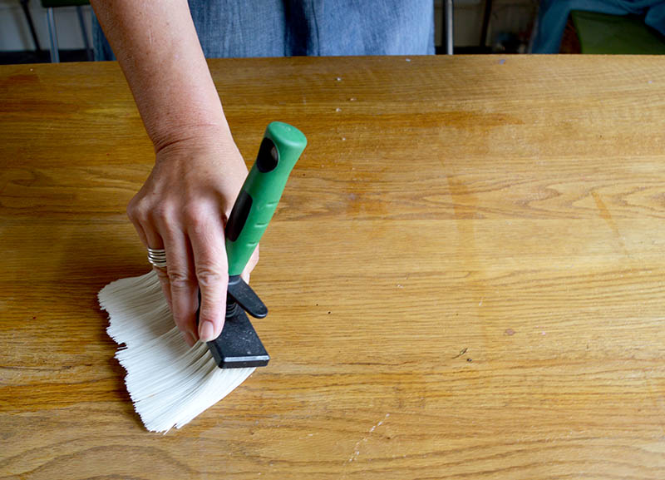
- Compute the depth of the paint brush in camera coordinates. (in cm) Return JSON.
- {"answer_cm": 74.1}
- Compute the depth of the green brush handle in camera coordinates. (in cm) Return JSON.
- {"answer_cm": 61.7}
- Along whichever side is longest, how long is the paint brush in cm? Return JSON.
- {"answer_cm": 25.6}
